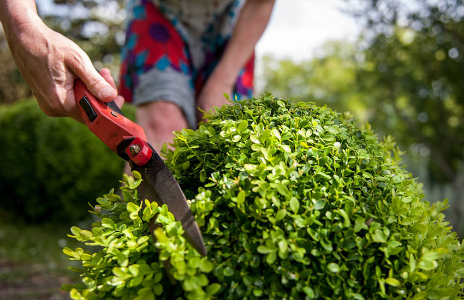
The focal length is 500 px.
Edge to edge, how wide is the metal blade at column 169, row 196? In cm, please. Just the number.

3.2

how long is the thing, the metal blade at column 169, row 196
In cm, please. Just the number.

12.8

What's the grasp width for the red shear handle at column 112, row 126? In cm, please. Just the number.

4.2

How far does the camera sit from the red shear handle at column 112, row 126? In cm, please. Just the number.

63.4

